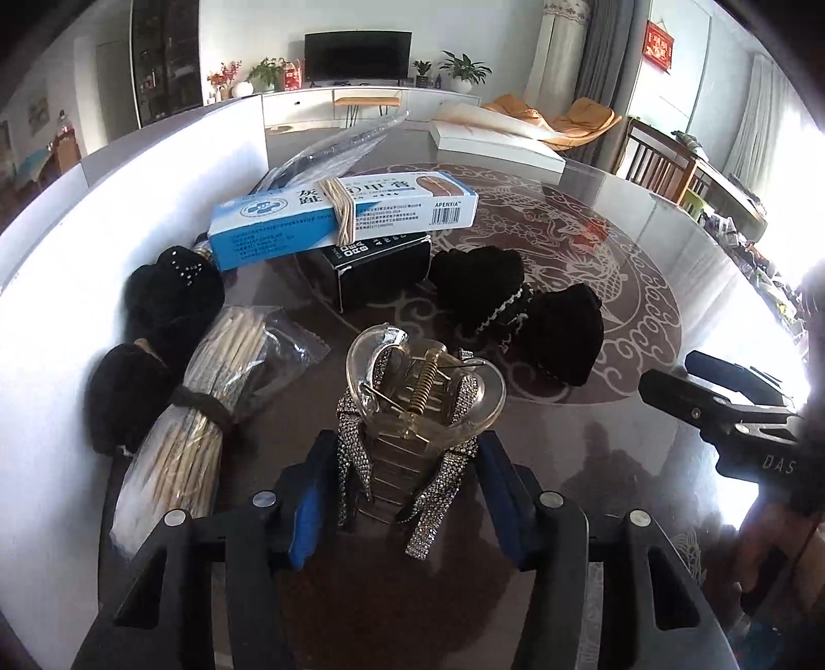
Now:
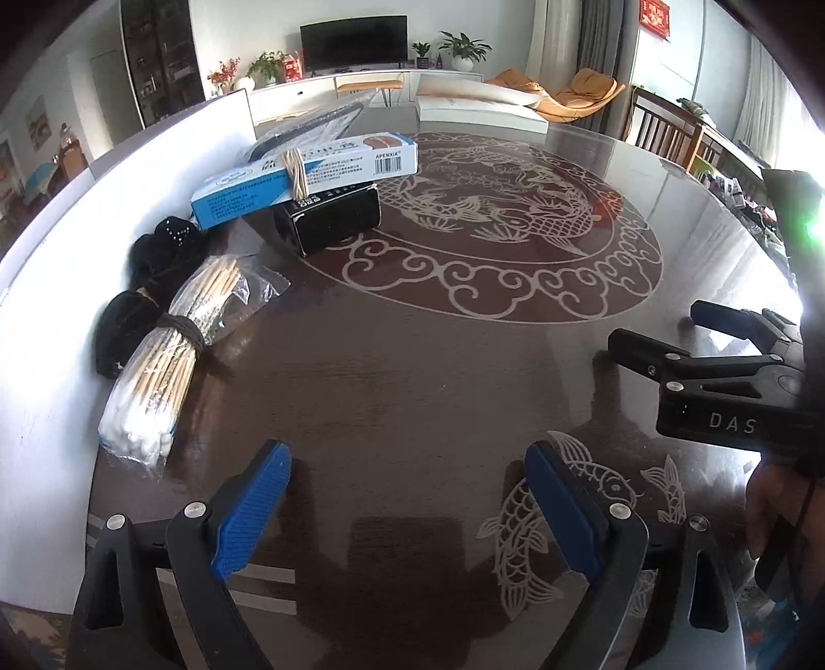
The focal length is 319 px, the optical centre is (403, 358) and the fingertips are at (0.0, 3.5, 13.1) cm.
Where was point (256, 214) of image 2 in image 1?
[286, 256]
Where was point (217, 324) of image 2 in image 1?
[245, 399]
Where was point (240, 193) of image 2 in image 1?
[273, 231]
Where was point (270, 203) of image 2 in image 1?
[308, 247]
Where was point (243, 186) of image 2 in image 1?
[278, 223]
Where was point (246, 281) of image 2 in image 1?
[279, 344]
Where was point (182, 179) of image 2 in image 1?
[189, 195]
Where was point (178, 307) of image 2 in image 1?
[197, 378]
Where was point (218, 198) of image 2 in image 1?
[245, 234]
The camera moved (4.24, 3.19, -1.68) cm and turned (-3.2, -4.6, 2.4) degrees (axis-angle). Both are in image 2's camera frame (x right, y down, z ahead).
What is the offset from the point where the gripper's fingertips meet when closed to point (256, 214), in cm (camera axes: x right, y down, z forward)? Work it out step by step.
Same point in image 1: (286, 256)
Lens distortion: too large to triangulate
Depth ≈ 23.2 cm
Right of the camera ≈ -12.7 cm
Down from the camera ≈ -12.3 cm
From the fingertips = (right, down, depth) - fingertips = (-12.7, -12.3, 23.2) - (0.0, 3.5, 13.1) = (-12.7, -15.8, 10.1) cm
Is that point where the fingertips would close? no
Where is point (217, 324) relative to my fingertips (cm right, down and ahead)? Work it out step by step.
Same point in image 1: (245, 399)
Lens distortion: too large to triangulate
Depth ≈ 15.1 cm
Right of the camera ≈ -10.1 cm
Down from the camera ≈ -1.8 cm
From the fingertips = (right, down, depth) - fingertips = (-10.1, -1.8, 15.1) - (0.0, 3.5, 13.1) = (-10.1, -5.3, 2.0) cm
Is that point where the fingertips would close? no
